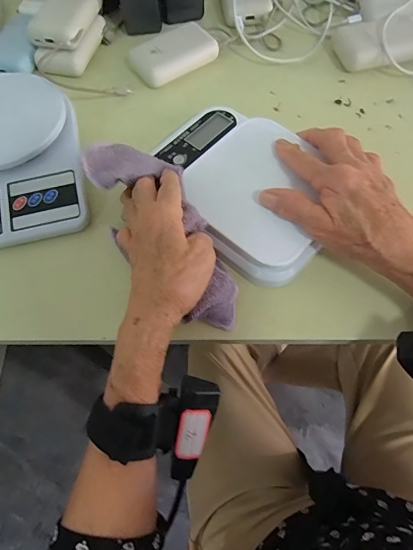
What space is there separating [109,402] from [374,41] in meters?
0.485

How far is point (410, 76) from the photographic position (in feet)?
1.432

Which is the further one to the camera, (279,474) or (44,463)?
(44,463)

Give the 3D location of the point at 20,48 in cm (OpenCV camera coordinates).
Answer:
(-23.9, -29.1, 46.1)

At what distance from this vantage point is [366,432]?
0.527 meters

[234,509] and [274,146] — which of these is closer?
[274,146]

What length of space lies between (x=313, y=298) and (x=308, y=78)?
0.284m

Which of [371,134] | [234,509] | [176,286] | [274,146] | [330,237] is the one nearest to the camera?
[176,286]

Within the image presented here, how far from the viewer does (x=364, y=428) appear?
0.531 m

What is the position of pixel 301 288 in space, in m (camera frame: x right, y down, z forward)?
(0.086, 0.012, 0.332)

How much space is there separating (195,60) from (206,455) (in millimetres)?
505

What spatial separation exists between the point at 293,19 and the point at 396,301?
0.408 metres

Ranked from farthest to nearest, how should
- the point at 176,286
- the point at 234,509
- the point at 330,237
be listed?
the point at 234,509, the point at 330,237, the point at 176,286

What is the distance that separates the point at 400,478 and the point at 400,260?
34.7 centimetres

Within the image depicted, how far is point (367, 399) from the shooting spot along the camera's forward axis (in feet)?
1.829

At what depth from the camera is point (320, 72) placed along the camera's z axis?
17.69 inches

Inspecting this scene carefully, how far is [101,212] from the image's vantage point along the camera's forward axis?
1.195ft

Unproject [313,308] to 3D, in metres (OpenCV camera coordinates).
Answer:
(0.094, 0.030, 0.325)

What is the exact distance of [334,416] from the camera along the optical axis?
3.177 ft

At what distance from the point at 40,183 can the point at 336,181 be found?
0.282 metres

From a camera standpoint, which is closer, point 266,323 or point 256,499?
point 266,323

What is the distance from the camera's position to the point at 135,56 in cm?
44.2

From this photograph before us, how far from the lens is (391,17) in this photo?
44.4cm
